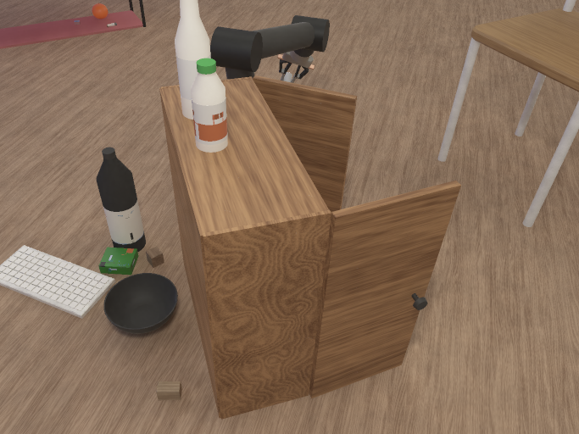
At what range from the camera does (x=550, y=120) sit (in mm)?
2025

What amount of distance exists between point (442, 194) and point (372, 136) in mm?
1107

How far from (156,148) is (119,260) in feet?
1.883

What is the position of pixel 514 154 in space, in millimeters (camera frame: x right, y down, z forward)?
(806, -223, 1830)

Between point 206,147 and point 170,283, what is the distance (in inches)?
19.43

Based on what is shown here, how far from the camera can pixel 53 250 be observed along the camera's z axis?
1378 millimetres

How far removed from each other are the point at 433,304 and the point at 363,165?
612mm

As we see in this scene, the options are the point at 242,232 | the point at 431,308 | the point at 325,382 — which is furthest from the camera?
the point at 431,308

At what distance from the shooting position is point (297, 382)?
1038 millimetres

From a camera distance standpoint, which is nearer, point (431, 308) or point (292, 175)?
point (292, 175)

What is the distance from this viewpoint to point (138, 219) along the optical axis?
4.383 feet

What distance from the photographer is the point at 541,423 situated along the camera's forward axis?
106.4 cm

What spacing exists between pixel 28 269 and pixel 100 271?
0.601ft

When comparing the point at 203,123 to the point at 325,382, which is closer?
the point at 203,123

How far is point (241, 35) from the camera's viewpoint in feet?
3.973

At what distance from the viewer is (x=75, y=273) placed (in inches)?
51.20

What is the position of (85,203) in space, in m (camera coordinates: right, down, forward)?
(-0.625, -0.043, 1.535)

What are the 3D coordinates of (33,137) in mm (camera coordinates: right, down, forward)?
(-917, -284, 1794)

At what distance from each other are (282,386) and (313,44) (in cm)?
100.7

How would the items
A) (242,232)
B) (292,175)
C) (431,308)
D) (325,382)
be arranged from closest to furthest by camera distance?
(242,232) < (292,175) < (325,382) < (431,308)

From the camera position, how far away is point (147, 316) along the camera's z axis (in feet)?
4.001

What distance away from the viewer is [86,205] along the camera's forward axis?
1526mm
